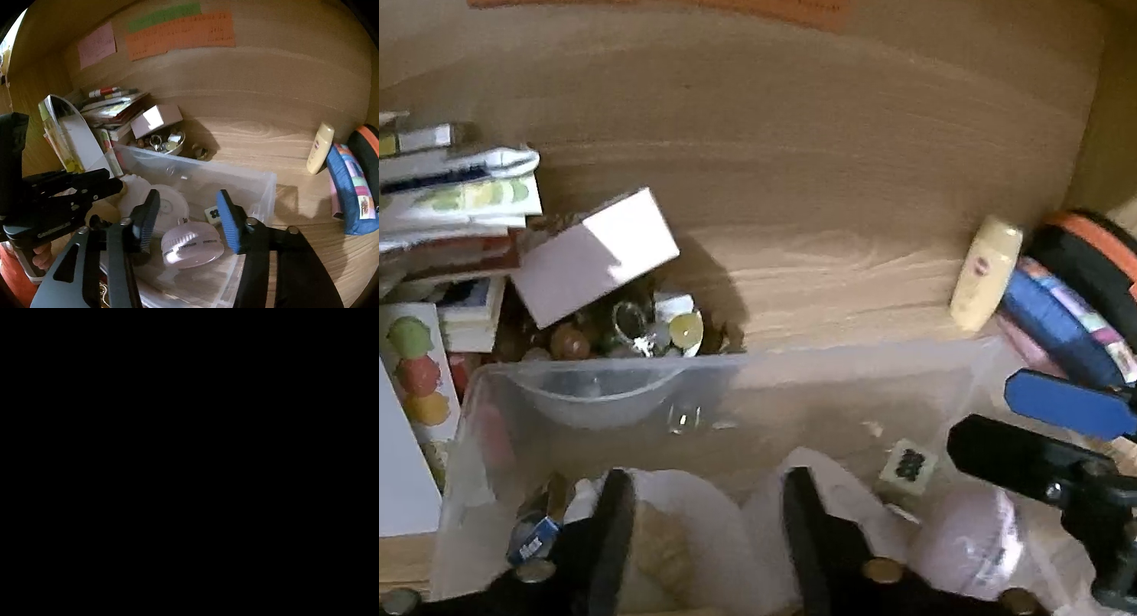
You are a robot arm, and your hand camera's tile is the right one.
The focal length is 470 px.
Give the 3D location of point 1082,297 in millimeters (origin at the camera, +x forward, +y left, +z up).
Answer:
(347, -291, 19)

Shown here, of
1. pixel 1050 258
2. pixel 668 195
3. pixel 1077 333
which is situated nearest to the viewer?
pixel 668 195

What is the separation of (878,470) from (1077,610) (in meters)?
0.138

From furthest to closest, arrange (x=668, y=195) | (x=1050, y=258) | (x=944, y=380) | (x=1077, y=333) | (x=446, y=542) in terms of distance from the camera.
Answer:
1. (x=1050, y=258)
2. (x=1077, y=333)
3. (x=668, y=195)
4. (x=944, y=380)
5. (x=446, y=542)

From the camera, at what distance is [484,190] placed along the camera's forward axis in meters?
0.145

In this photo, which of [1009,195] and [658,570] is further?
[1009,195]

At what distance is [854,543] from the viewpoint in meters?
0.089

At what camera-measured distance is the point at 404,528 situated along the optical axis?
0.151 meters

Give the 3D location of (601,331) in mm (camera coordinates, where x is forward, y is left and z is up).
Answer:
(203, 70, -10)

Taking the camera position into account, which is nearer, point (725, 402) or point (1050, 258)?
point (725, 402)

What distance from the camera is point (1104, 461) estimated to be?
10.1 centimetres

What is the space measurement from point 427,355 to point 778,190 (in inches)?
8.74

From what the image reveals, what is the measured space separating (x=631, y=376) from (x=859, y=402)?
0.116 m

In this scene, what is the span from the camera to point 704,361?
18.3 centimetres

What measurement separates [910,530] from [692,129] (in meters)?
0.229

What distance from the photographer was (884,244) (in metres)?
0.354

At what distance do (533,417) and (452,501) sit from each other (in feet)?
0.237

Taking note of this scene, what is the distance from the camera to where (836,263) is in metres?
0.345

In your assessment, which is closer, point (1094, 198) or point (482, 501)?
point (482, 501)

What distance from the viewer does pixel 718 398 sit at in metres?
0.205

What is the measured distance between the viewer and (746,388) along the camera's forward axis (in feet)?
0.664

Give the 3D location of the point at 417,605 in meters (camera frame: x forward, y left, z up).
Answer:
(0.055, 0.060, -0.052)

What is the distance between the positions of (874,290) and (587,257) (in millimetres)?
251
